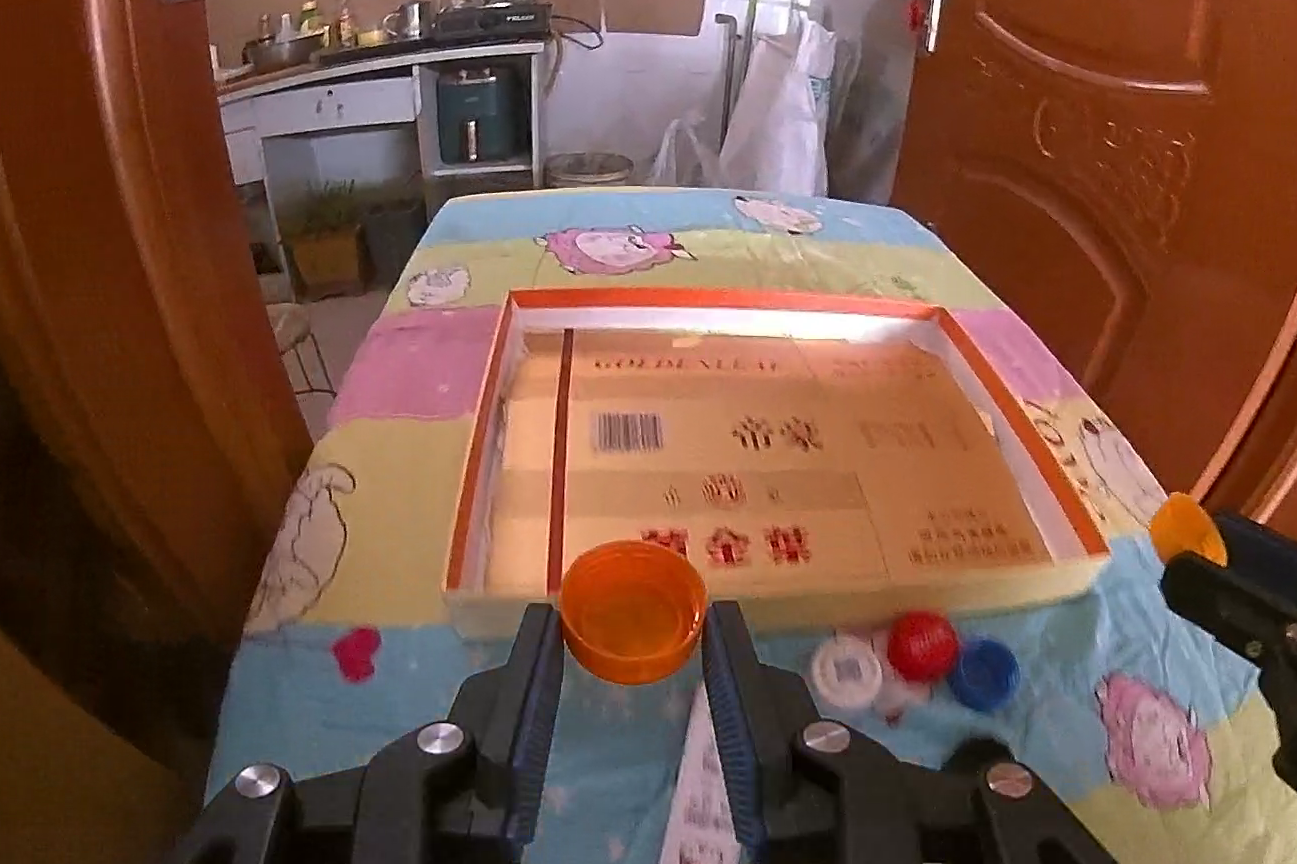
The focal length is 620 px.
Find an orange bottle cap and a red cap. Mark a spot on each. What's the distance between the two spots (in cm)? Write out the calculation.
Orange bottle cap: pixel (635, 612), depth ≈ 12.0 cm
Red cap: pixel (921, 643), depth ≈ 22.0 cm
Difference across the image ≈ 12.2 cm
Depth difference = 22.0 - 12.0 = 10.0 cm
Total distance = sqrt(difference across the image^2 + depth difference^2) = sqrt(12.2^2 + 10.0^2) = 15.8 cm
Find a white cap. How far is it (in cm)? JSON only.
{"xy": [846, 672], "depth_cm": 21.2}
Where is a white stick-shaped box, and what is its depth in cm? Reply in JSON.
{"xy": [700, 803], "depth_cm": 17.8}
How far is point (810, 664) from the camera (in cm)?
22.0
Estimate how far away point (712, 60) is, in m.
1.75
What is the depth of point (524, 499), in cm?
28.2
